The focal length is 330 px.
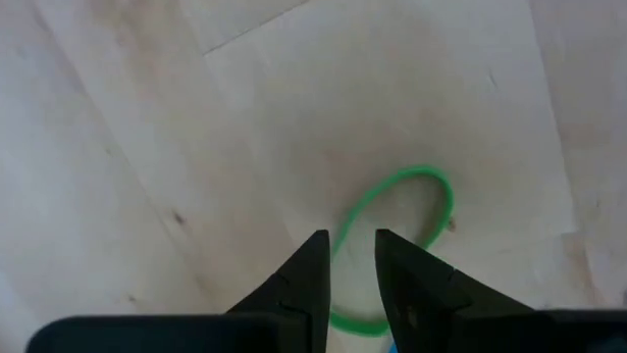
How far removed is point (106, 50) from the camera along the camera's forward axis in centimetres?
11.3

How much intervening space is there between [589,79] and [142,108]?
0.140 metres

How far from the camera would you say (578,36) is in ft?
0.290

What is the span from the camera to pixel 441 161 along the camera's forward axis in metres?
0.104

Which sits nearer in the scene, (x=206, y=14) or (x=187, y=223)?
(x=206, y=14)

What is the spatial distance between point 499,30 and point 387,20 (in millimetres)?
31

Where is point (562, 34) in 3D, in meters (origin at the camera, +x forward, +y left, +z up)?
(0.089, -0.068, 0.039)

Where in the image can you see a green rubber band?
(448,210)

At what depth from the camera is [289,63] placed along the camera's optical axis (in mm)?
104

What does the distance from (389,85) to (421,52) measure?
0.041 ft

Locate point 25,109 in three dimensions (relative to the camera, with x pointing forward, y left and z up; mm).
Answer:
(125, 108, 25)

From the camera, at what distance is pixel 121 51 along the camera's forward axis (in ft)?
0.367

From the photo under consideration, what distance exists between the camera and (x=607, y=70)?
89 millimetres

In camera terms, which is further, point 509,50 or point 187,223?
point 187,223

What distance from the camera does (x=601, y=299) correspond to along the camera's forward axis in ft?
0.357

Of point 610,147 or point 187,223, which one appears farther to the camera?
point 187,223

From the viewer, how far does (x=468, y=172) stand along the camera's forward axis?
0.104 m

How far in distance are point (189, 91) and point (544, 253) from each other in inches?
5.16
